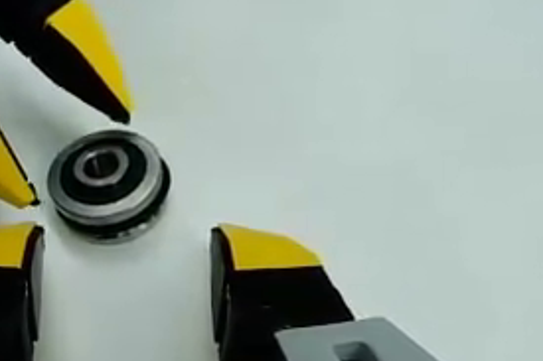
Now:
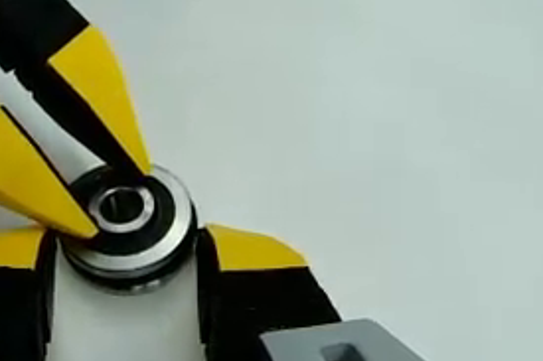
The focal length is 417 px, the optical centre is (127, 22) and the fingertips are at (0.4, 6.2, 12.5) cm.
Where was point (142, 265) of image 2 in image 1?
[117, 213]
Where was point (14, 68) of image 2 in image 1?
[14, 38]
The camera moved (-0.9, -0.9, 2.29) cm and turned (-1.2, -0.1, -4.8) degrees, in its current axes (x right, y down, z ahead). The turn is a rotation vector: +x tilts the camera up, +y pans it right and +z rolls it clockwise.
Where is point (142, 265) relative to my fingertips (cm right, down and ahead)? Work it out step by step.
Match in image 1: (117, 213)
Lens distortion: too large to triangulate
Depth by eye ≈ 10.0 cm
Right of the camera ≈ 0.4 cm
Down from the camera ≈ 6.6 cm
From the fingertips = (right, down, depth) - fingertips = (0.4, 6.6, 10.0) - (0.4, 6.2, 12.5) = (0.0, 0.4, -2.5) cm
Between the fingers? maybe
